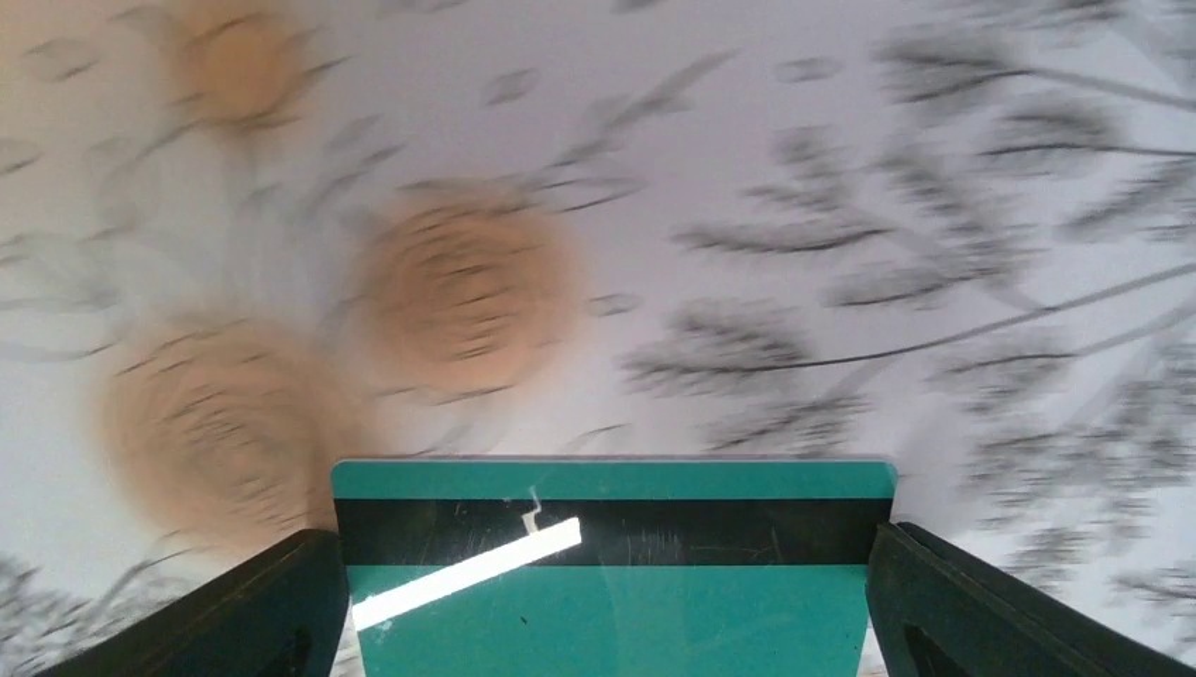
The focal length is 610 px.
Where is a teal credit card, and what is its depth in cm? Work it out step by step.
Location: (538, 567)
Endpoints: (347, 568), (865, 568)
Size in the image = 865 - 347 = 518 px
Actual size: about 8.2 cm
Depth = focal length * actual size / size in the image = 610 * 8.2 / 518 = 9.7 cm
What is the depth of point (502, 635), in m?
0.099
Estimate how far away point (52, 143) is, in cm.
7.4
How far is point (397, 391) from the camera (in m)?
0.086
